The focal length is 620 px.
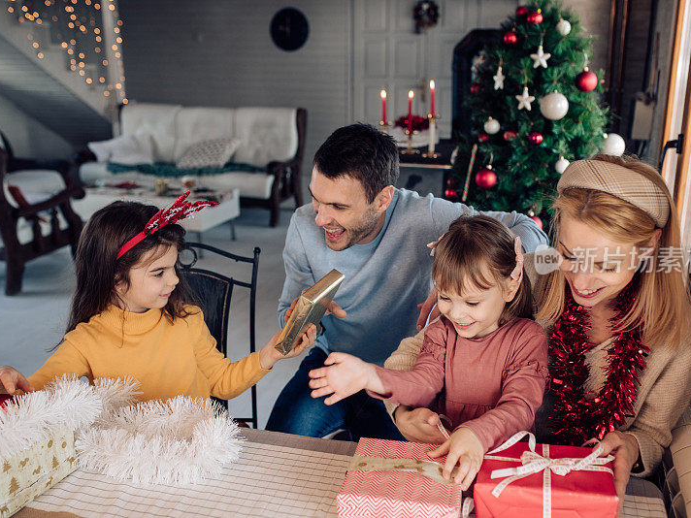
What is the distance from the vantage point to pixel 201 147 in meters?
6.54

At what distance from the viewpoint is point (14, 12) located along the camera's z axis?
6.30 metres

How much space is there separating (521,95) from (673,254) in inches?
73.3

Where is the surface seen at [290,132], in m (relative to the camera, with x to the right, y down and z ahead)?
(-0.58, -1.35, 6.59)

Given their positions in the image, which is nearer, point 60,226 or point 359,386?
point 359,386

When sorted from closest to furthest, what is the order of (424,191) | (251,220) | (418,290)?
(418,290)
(424,191)
(251,220)

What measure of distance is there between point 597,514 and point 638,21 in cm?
438

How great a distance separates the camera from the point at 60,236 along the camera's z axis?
15.4ft

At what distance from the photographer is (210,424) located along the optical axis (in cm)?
119

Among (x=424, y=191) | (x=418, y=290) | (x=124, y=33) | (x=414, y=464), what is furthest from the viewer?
(x=124, y=33)

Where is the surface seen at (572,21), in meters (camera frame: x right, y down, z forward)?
(1.07, -1.12, 2.88)

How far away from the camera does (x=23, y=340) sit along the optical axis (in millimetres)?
3618

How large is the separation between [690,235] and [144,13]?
7.22 metres

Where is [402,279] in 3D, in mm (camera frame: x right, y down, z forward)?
(184, 67, 1994)

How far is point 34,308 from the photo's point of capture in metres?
4.12

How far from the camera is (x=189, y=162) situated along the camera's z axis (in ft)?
21.1

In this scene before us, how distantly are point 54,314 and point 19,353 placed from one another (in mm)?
548

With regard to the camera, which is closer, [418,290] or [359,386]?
[359,386]

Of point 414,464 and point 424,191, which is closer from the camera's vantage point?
point 414,464

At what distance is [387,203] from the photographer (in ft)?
6.38

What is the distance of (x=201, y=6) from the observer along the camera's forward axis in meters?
7.64

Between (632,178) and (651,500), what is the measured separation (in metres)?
0.61

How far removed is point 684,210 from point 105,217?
238 centimetres
